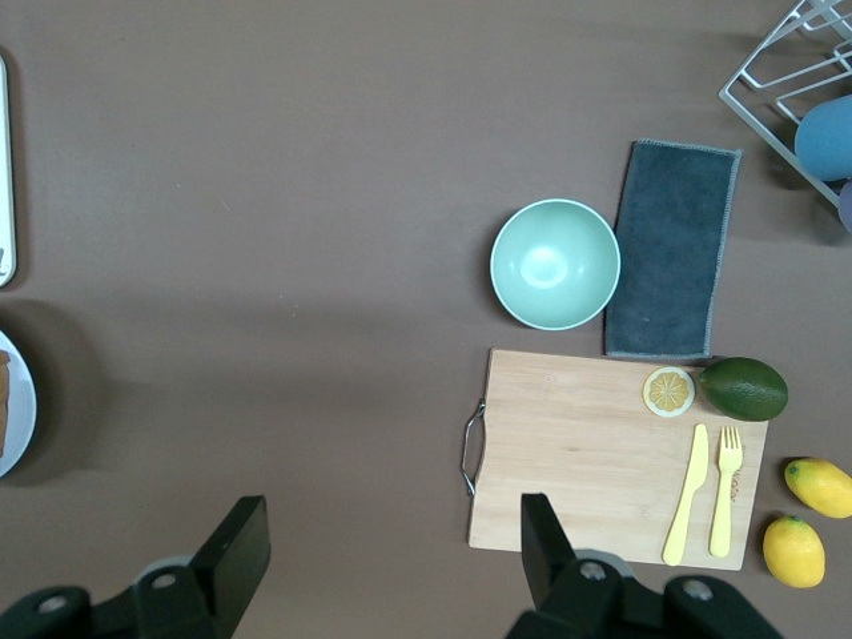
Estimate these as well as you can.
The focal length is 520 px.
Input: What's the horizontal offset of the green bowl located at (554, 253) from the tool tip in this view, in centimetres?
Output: Right 15.2 cm.
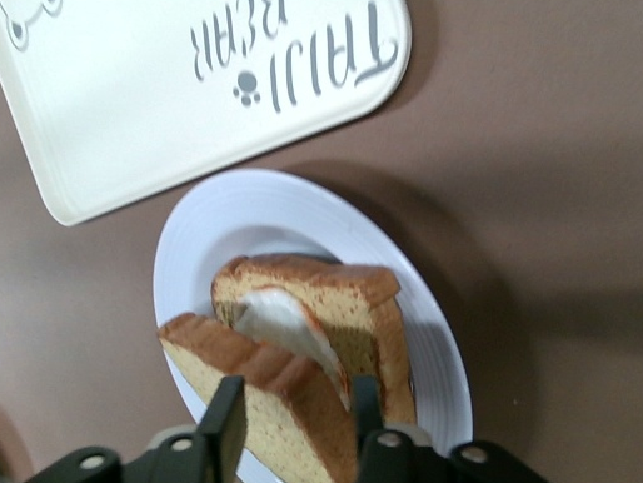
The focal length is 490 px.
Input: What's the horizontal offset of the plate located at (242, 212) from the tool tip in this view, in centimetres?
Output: Left 3.5 cm.
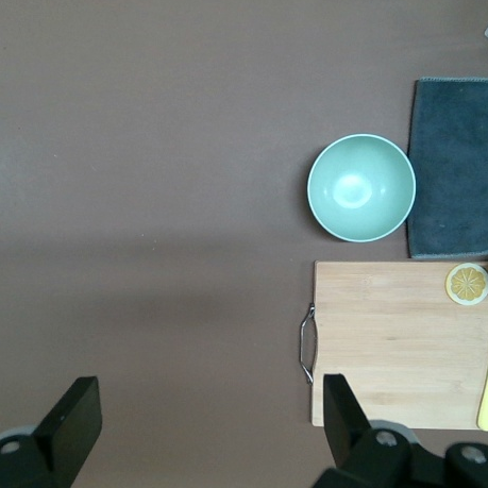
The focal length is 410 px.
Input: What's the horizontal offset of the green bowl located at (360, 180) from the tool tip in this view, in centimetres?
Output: Right 17.6 cm.
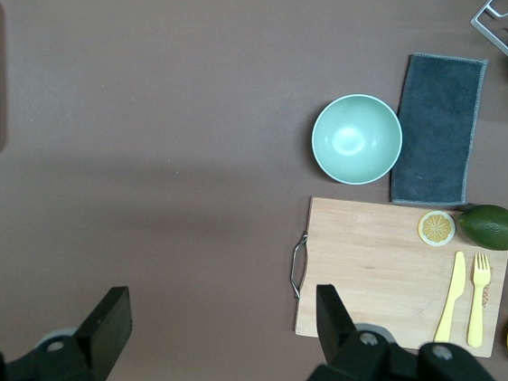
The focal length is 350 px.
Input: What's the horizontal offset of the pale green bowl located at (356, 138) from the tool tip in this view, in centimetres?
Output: Right 18.9 cm.
